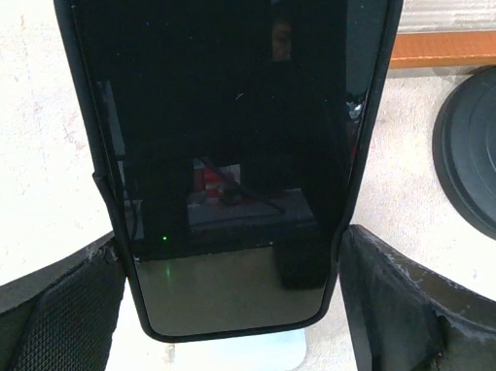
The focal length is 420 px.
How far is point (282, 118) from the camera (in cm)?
11.0
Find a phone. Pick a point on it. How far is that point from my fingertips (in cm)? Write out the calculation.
Where the fingertips would meet: at (242, 236), depth ≈ 14.8 cm
Phone: at (230, 24), depth ≈ 9.4 cm
Ahead = object depth − fingertip depth = 9.4 − 14.8 = -5.4 cm
Right of the fingertips ≈ 0.0 cm
Down from the fingertips ≈ -5.6 cm
Distance = √(ahead² + right² + down²) = √((-5.4)² + 0.0² + (-5.6)²) = 7.8 cm
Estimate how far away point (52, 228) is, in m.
0.223
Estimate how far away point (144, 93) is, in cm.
10.1
